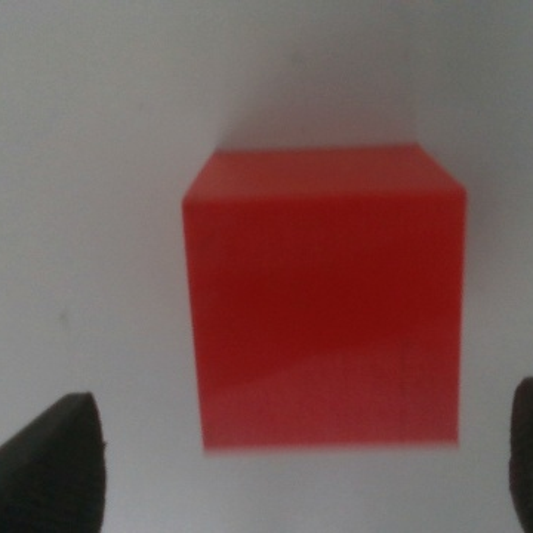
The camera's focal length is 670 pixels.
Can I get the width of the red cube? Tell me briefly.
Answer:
The estimated width of the red cube is 1.9 in.
